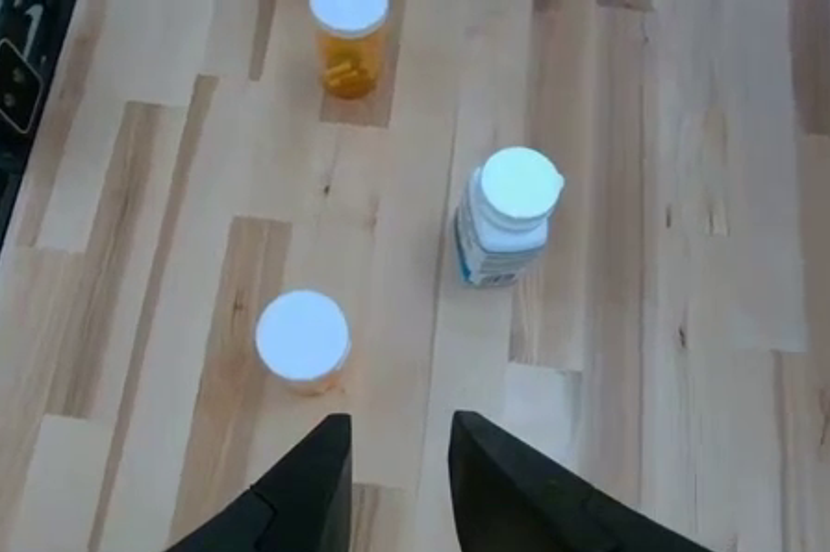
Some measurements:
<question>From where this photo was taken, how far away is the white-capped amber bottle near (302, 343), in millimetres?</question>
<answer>291</answer>
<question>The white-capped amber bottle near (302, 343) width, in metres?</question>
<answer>0.047</answer>
